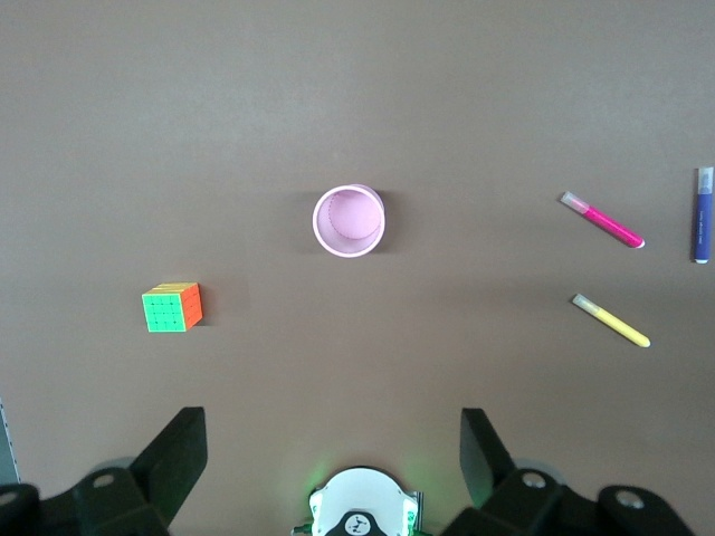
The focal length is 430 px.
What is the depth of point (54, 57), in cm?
61.0
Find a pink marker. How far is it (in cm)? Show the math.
Location: (570, 200)
Edge pixels: (564, 195), (643, 246)
Apparent size = sqrt((643 - 564)^2 + (246 - 195)^2) = 94 px
Real size: about 13.2 cm
Depth = focal length * real size / apparent size = 430 * 13.2 / 94 = 60.4 cm
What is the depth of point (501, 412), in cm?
69.2
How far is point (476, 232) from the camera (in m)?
0.62
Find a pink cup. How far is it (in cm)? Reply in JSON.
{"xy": [349, 214], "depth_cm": 62.8}
